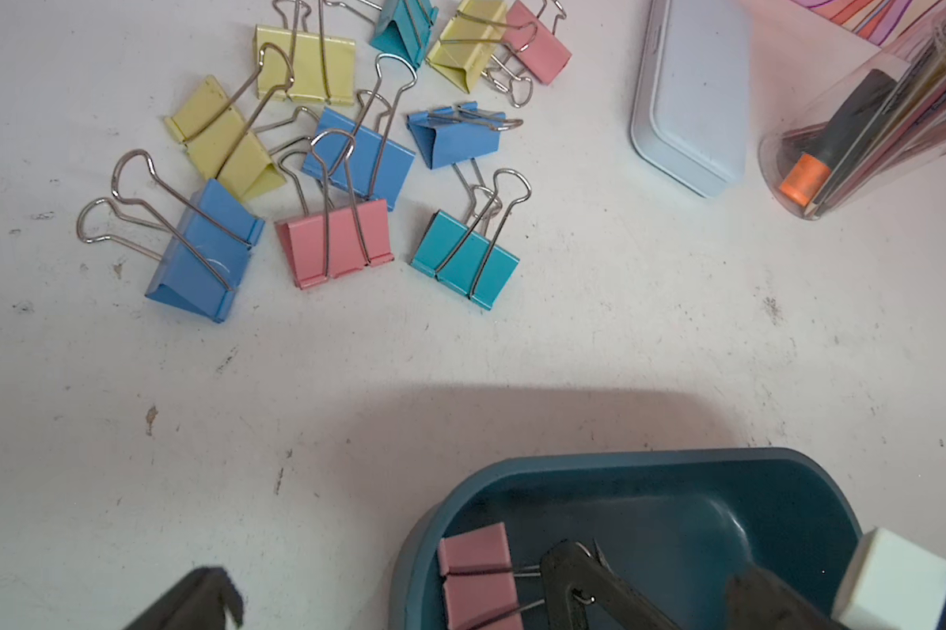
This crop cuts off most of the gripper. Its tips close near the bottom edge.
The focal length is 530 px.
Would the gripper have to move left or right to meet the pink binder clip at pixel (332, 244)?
Left

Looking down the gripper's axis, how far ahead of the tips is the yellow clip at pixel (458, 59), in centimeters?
29.1cm

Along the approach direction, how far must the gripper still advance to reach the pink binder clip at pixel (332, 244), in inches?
7.2in

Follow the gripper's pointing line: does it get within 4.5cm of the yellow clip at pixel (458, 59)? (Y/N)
N

